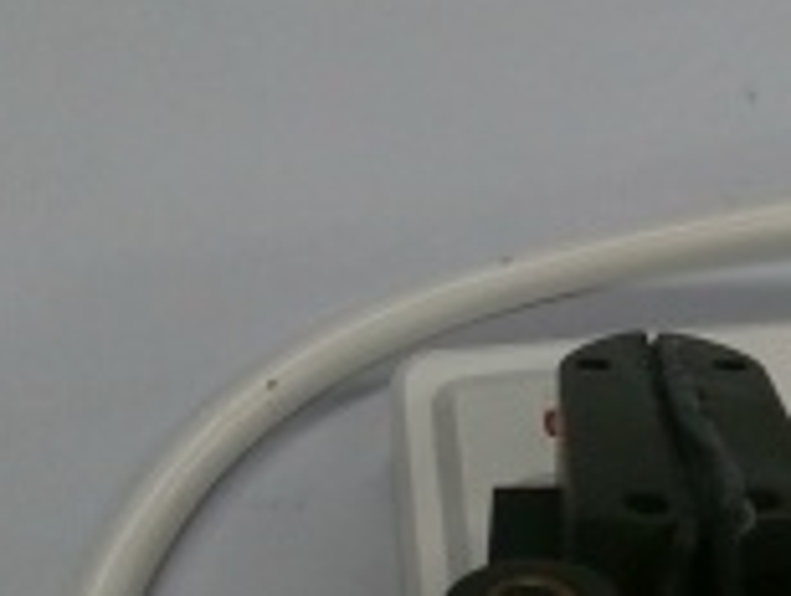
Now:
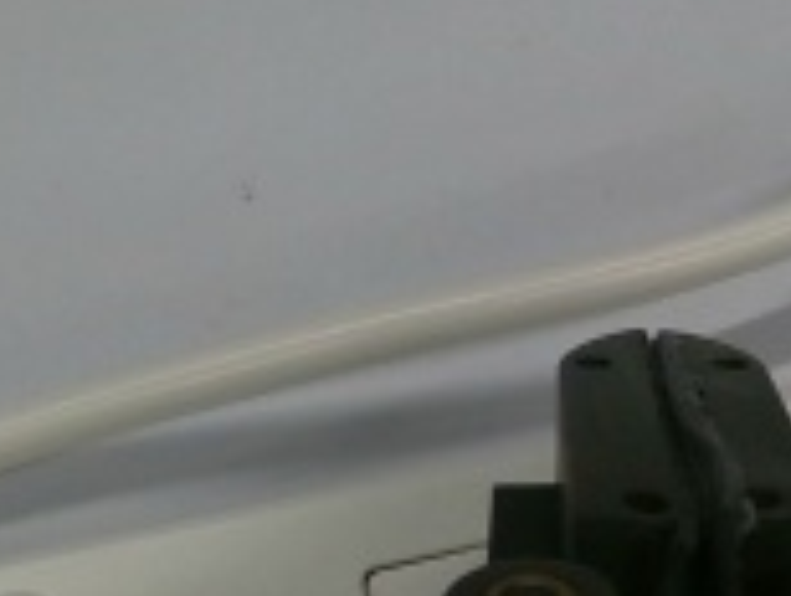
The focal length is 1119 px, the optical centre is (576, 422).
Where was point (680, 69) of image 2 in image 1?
out of view
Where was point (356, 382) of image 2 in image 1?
out of view
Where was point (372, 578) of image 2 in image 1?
out of view
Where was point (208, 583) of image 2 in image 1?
out of view
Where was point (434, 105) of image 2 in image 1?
out of view
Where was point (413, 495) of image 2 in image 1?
out of view
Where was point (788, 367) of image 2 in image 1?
out of view
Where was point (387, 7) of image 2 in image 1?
out of view
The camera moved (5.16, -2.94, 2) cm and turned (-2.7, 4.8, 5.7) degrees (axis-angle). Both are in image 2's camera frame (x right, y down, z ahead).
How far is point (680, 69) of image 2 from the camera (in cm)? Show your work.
Match in image 1: out of view, so can't triangulate
Depth ≈ 16.8 cm
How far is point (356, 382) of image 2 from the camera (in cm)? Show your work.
Match in image 1: out of view, so can't triangulate
Depth ≈ 14.5 cm
